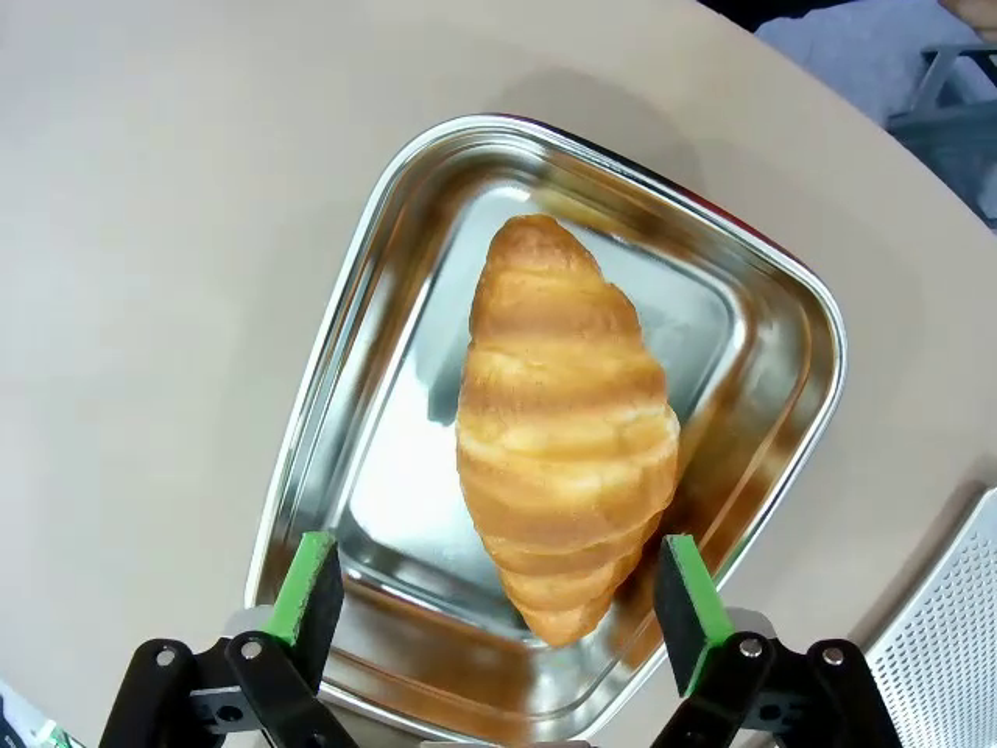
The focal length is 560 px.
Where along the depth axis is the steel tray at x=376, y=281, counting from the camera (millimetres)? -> 143 mm
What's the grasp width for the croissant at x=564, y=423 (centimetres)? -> 6.4 cm
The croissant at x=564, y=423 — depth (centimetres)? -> 14.6 cm
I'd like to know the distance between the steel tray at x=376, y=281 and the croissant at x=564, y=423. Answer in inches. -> 2.4 in
